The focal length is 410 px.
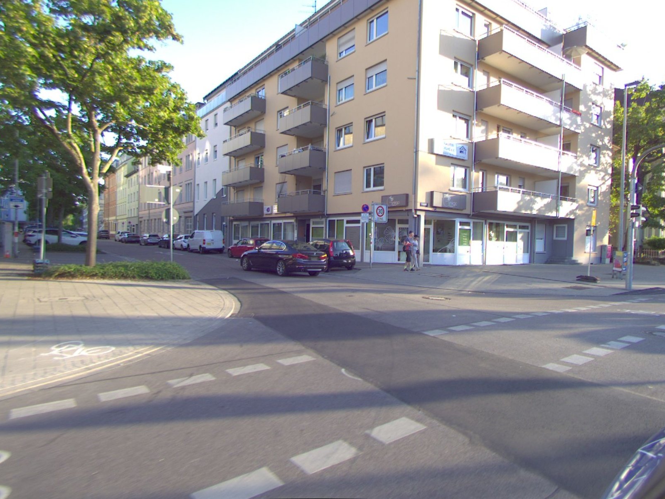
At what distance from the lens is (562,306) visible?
9.99 metres

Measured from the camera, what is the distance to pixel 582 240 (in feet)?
93.7

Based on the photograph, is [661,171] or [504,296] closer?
[504,296]

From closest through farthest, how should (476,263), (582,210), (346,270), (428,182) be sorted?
(346,270)
(428,182)
(476,263)
(582,210)

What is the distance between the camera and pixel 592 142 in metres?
28.8

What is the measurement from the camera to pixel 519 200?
23278mm

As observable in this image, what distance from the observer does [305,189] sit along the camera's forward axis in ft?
100

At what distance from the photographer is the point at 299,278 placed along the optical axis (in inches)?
595

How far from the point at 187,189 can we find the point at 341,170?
30.9 m

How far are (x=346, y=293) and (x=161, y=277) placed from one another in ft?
21.6

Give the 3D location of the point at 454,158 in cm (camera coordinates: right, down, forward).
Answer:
(648, -470, 2225)

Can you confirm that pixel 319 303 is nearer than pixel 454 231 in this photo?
Yes

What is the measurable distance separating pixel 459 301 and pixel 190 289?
7.39m

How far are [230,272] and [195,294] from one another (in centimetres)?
637

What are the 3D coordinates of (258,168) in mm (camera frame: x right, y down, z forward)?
(-6073, -6438, 33645)

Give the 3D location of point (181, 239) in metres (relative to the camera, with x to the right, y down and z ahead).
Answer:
(-14.02, -0.91, 37.87)

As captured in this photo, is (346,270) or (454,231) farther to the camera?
(454,231)

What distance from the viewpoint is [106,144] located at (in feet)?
50.8

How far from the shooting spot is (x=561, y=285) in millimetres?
15289

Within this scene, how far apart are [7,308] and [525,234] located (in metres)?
27.1

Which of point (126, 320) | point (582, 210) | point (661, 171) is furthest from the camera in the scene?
point (661, 171)

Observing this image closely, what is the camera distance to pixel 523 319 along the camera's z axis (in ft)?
26.8

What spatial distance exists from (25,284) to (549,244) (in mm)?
29266
